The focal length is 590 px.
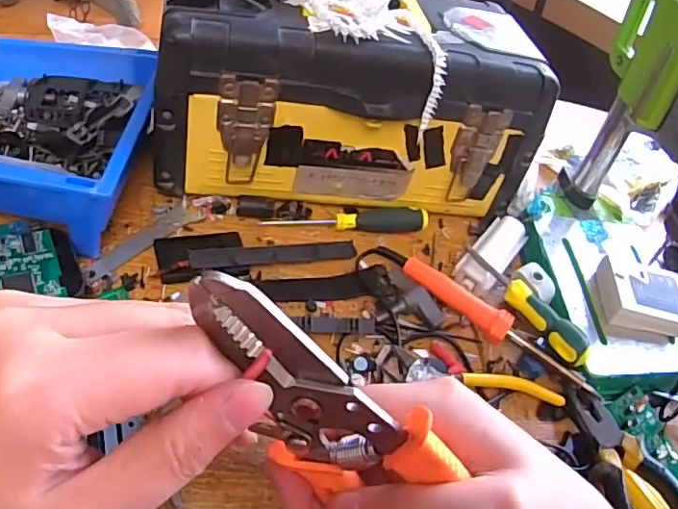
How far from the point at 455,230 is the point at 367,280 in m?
0.136

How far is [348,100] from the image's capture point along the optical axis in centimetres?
46.8

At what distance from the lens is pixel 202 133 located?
47.5 centimetres

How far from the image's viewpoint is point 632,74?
48.9 cm

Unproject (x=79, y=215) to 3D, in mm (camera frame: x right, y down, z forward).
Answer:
(-195, -30, 416)

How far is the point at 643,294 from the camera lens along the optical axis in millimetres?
512

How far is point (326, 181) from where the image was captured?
1.766ft

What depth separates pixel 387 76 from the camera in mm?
461

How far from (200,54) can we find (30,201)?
176mm

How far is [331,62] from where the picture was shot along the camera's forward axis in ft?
1.470

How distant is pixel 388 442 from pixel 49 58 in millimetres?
530

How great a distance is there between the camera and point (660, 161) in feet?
2.453

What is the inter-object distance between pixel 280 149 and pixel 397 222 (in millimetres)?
134

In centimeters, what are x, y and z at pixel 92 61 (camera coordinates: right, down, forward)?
(-23.8, -19.6, 53.4)

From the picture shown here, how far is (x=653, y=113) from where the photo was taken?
47.0cm

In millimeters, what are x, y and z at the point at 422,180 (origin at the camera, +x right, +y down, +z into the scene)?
(80, -68, 549)
